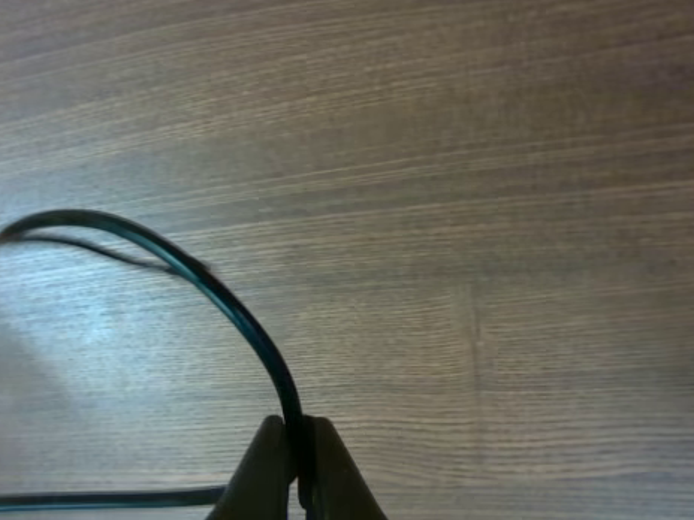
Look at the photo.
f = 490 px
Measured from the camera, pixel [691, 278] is 25.1 cm away.
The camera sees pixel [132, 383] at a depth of 28.0 cm.
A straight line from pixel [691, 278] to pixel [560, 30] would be 14.3 cm long.
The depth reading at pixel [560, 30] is 26.8 cm.
